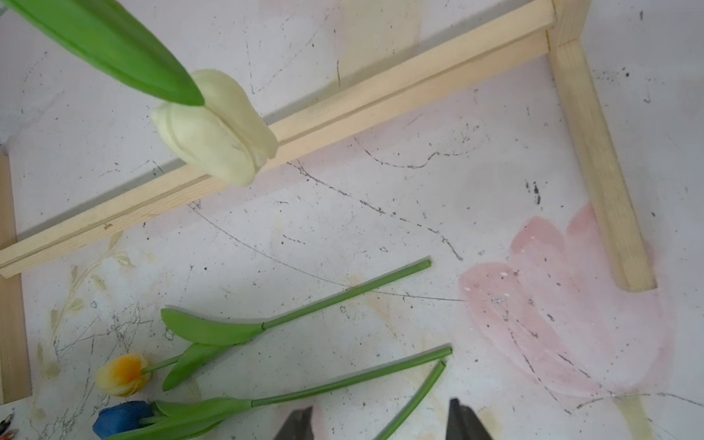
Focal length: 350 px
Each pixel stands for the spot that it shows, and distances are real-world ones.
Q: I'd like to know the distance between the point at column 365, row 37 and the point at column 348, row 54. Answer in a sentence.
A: As the crow flies, the point at column 365, row 37 to the point at column 348, row 54 is 1.7 cm.
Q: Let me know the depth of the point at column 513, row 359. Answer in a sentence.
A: Seen from the camera, the point at column 513, row 359 lies at a depth of 20.4 cm.
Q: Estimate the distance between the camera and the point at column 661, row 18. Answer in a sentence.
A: The estimated depth of the point at column 661, row 18 from the camera is 18.2 cm.
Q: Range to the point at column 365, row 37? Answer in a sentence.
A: The camera is separated from the point at column 365, row 37 by 26.0 cm.
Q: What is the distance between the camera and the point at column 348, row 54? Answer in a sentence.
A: The estimated depth of the point at column 348, row 54 from the camera is 26.6 cm.
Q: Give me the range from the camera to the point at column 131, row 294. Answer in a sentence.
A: Measured from the camera, the point at column 131, row 294 is 35.6 cm away.
